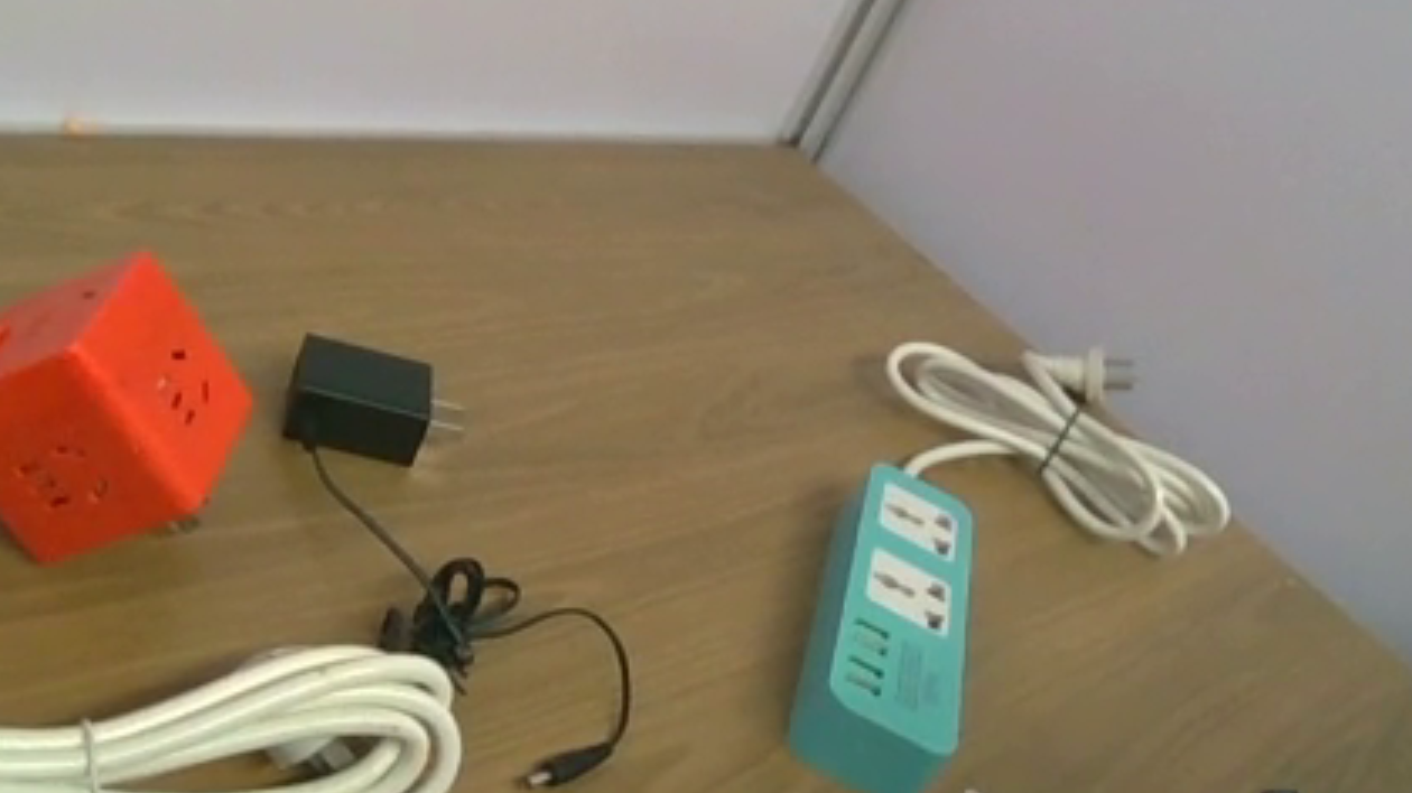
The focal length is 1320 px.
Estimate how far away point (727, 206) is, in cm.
79.0
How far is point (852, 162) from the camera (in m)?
0.951
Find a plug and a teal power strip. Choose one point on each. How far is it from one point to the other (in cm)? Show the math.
Plug: pixel (354, 398), depth ≈ 46.5 cm
Teal power strip: pixel (879, 707), depth ≈ 43.9 cm
Difference across the image ≈ 20.7 cm
Depth difference = 46.5 − 43.9 = 2.6 cm
Distance = √(difference across the image² + depth difference²) = √(20.7² + 2.6²) = 20.9 cm
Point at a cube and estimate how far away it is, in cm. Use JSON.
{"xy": [95, 404], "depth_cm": 34.9}
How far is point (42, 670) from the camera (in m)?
0.359
